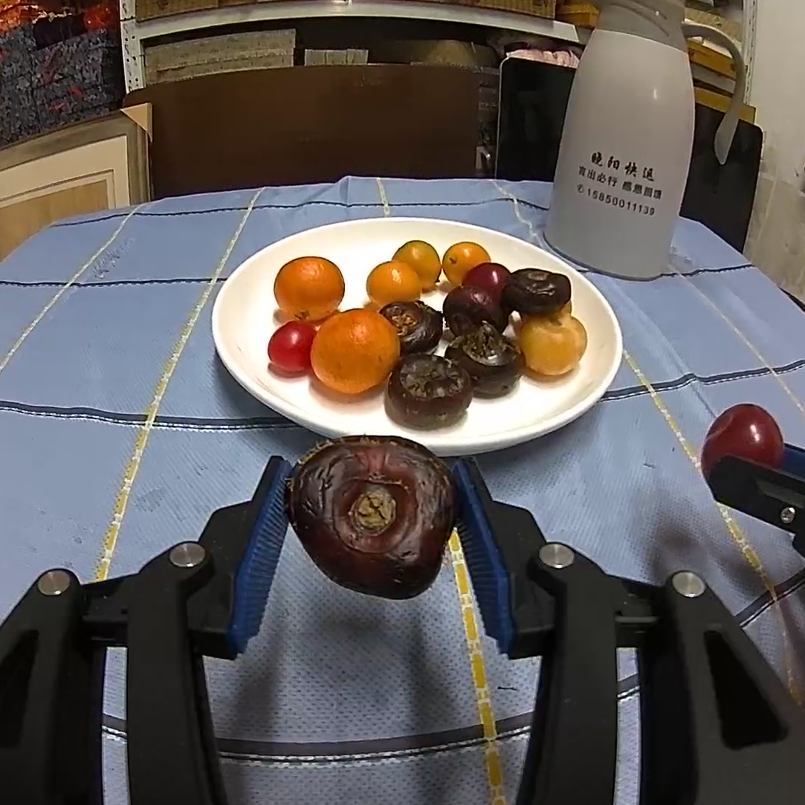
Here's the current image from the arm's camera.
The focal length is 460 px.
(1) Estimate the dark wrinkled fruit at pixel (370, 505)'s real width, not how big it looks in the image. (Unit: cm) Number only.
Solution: 4.1
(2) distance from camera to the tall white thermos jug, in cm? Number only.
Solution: 33.9
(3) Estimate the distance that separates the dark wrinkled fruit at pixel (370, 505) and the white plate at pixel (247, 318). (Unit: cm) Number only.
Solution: 20.6
